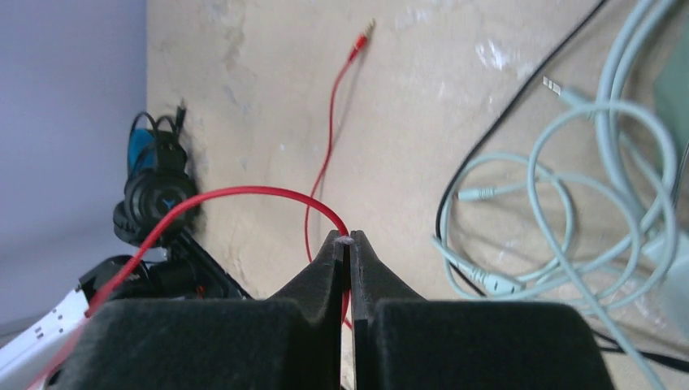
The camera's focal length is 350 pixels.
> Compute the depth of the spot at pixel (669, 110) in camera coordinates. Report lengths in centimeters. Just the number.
15.4
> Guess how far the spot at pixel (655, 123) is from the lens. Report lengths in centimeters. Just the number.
15.0
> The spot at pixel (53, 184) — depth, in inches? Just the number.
25.3
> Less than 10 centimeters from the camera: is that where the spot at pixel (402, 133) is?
No
